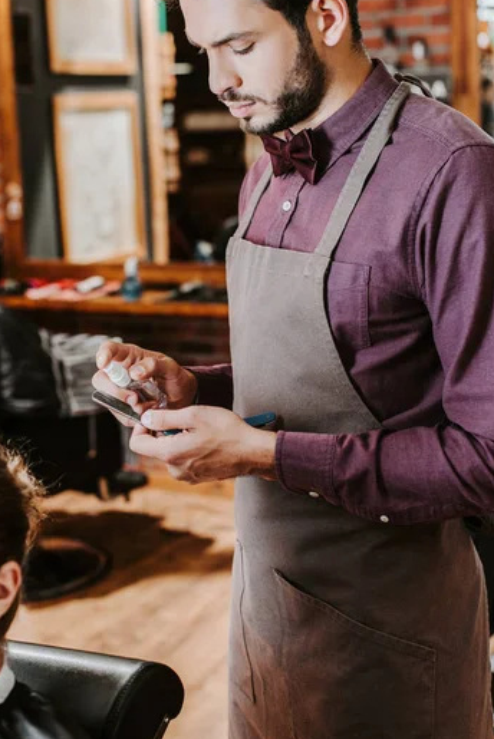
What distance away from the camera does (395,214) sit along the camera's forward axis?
4.23ft

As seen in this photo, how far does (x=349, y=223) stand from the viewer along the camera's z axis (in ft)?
4.42

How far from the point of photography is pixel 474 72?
4156mm

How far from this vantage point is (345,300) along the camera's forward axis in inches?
52.8

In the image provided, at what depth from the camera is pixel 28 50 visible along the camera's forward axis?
509cm

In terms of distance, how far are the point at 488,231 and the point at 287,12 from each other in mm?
405

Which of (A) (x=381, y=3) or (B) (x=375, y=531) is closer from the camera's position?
(B) (x=375, y=531)

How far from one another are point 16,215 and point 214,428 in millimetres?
4137

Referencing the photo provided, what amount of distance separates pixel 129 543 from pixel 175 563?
32cm

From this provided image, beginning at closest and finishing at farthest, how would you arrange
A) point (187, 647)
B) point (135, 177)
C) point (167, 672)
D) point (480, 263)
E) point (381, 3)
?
point (480, 263)
point (167, 672)
point (187, 647)
point (381, 3)
point (135, 177)

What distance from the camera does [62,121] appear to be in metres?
5.25

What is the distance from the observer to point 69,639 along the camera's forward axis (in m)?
3.34

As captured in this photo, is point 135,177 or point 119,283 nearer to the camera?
point 119,283

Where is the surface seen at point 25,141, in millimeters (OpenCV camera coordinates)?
(-1146, -1180, 5180)

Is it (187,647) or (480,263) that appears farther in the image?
(187,647)

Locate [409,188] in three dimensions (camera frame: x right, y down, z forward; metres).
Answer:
(0.21, -0.23, 1.28)

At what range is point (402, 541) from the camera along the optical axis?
56.1 inches

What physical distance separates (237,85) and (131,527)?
3.26 m

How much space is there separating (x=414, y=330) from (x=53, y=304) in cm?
341

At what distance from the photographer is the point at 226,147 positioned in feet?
17.9

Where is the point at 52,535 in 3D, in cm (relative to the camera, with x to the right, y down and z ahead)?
(-83, 71, 428)

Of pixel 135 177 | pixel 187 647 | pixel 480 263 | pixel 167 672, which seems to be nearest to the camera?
pixel 480 263

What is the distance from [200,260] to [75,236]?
0.95 metres
